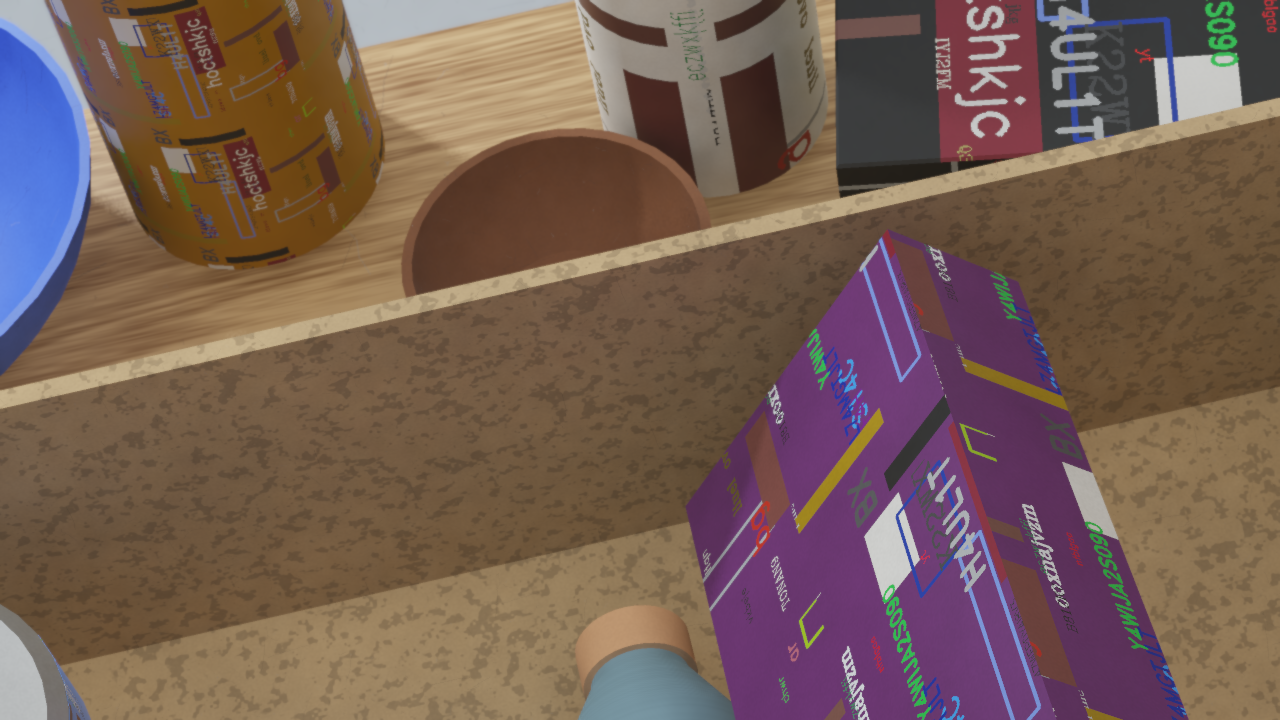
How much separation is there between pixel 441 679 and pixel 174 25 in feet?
0.618

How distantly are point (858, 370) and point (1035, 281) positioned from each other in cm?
9.1

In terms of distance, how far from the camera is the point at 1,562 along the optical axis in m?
0.821

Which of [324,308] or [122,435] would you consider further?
[324,308]

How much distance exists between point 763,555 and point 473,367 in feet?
0.313

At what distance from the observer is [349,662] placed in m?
0.853

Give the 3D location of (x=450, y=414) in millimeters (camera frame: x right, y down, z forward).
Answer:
(-48, 14, 806)

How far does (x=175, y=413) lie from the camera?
2.574 feet

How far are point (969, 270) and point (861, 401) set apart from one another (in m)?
0.046

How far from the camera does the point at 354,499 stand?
0.828 meters

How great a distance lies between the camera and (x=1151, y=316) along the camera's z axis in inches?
32.58

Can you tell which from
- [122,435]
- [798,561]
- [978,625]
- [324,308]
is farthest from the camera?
[324,308]

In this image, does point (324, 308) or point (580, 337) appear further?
point (324, 308)

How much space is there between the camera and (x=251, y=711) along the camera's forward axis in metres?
0.848

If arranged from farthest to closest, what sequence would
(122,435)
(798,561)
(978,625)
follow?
(122,435)
(798,561)
(978,625)

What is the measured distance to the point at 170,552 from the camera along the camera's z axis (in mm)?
832

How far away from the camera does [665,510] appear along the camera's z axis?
33.79 inches

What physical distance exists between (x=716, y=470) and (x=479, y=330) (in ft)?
0.222

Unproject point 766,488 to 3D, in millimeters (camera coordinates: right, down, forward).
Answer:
(30, 31, 755)

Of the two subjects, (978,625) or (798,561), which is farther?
(798,561)

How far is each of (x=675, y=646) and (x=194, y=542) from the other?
0.130 meters

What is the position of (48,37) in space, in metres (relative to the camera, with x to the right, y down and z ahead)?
(-0.363, -0.198, 1.946)

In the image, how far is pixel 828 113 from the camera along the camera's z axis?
37.22 inches
